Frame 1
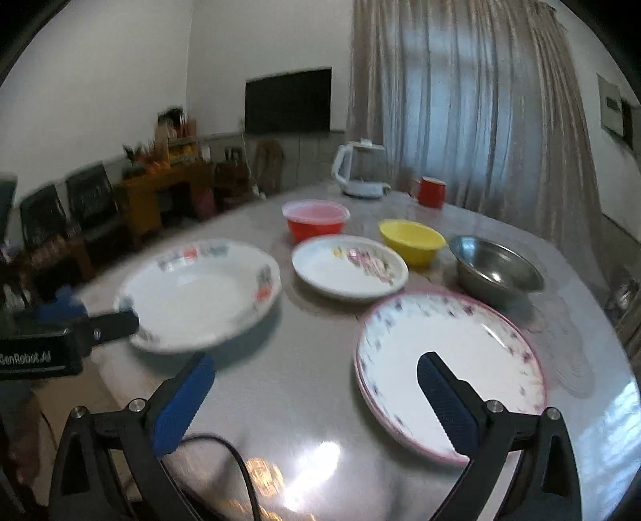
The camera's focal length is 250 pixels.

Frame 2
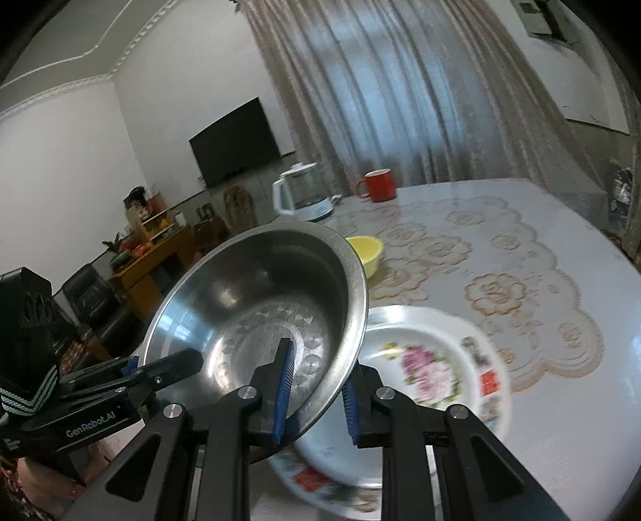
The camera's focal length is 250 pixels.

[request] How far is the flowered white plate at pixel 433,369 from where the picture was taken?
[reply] 192 mm
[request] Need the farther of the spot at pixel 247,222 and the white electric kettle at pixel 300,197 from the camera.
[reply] the spot at pixel 247,222
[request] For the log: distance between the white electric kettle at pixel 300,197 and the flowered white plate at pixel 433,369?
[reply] 637 mm
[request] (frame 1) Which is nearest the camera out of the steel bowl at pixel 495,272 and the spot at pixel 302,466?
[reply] the spot at pixel 302,466
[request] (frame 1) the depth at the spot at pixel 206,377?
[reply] 91 mm
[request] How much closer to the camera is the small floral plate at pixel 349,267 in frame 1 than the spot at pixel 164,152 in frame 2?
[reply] 1992 mm
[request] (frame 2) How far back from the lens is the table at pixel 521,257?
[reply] 289 mm
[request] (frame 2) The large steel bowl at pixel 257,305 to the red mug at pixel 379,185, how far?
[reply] 619 mm
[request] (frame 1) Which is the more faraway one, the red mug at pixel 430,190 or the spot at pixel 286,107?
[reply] the spot at pixel 286,107
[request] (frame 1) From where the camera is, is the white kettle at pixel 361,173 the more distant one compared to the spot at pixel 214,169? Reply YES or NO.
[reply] NO
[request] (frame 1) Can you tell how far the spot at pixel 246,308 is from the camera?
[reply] 248 mm
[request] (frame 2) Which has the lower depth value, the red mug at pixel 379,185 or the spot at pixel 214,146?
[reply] the red mug at pixel 379,185
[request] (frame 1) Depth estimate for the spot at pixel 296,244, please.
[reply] 419 mm
